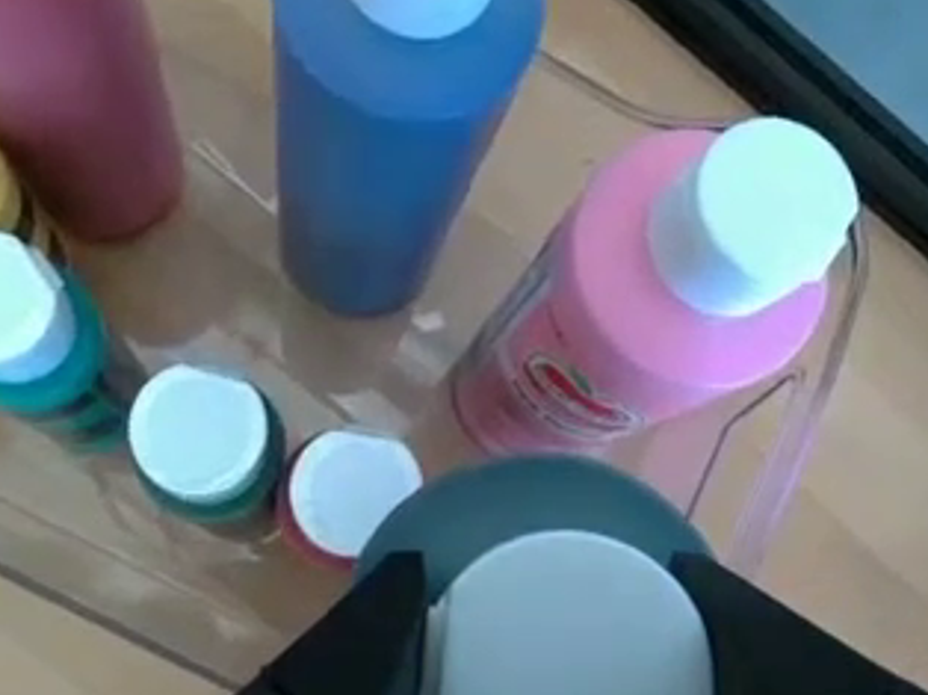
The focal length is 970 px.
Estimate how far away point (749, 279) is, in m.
0.14
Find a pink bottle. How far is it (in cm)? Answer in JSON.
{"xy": [663, 306], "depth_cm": 16.5}
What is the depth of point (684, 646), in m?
0.09
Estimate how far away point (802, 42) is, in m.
0.33
